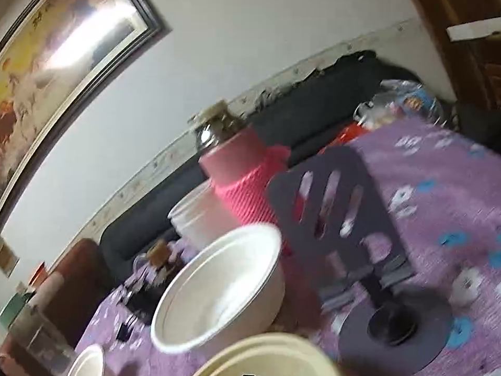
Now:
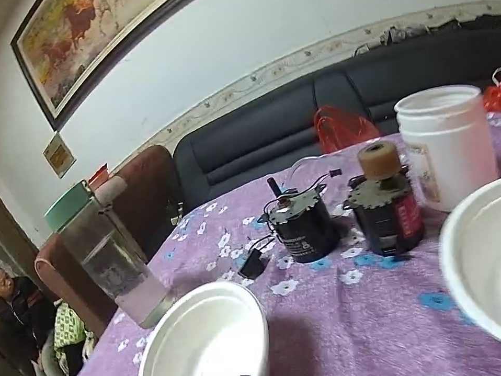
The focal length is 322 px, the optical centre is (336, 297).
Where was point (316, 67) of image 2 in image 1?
hidden
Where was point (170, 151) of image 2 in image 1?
[97, 243]
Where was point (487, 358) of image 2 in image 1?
[200, 362]
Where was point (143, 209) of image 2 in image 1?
[81, 300]
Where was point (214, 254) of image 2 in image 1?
[111, 332]
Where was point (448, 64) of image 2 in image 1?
[313, 114]
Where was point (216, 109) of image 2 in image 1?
[128, 198]
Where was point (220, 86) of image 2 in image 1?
[128, 176]
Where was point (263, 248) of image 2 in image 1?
[132, 321]
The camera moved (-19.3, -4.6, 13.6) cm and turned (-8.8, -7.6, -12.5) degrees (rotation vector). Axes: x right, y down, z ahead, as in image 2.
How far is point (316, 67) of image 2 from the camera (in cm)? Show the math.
Same point in image 1: hidden, so can't triangulate
Depth by eye ~ 121.1 cm
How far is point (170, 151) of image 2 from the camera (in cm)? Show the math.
Same point in image 1: (97, 243)
Lens distortion: too large to triangulate
Depth by eye ~ 156.0 cm
